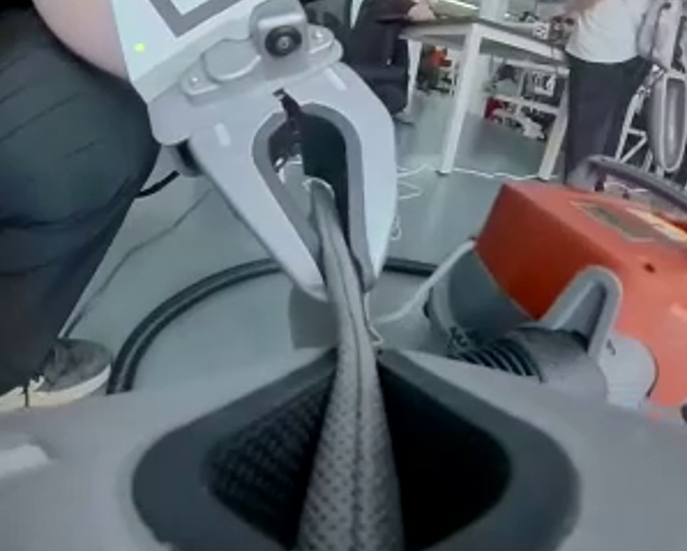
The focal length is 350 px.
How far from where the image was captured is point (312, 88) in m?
0.16

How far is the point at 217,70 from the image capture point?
0.475ft

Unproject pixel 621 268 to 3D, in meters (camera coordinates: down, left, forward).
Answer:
(0.005, -0.150, 0.159)

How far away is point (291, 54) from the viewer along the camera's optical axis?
0.15 meters

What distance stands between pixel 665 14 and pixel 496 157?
4.234ft

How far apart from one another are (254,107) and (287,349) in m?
0.52

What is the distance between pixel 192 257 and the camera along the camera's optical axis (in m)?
0.80

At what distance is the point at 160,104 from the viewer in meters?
0.15

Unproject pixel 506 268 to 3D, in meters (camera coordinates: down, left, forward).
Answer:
(-0.001, -0.113, 0.230)

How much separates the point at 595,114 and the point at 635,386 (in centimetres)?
158.0

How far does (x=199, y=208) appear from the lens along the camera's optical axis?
3.190 ft

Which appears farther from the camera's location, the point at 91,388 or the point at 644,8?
the point at 644,8

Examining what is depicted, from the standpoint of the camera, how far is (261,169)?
6.33 inches

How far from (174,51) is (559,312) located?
227 millimetres

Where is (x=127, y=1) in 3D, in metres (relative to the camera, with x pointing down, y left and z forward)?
(-0.118, 0.105, 0.114)

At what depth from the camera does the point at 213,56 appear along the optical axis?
5.56 inches

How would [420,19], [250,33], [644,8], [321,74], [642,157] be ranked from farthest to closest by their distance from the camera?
[642,157] → [420,19] → [644,8] → [321,74] → [250,33]

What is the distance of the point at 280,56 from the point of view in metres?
0.15

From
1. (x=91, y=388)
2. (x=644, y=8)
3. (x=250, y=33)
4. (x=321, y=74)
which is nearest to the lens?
(x=250, y=33)

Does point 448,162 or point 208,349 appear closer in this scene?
point 208,349

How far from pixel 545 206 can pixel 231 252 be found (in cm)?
74.9

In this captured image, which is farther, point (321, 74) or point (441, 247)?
point (441, 247)

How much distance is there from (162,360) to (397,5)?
1.94 metres
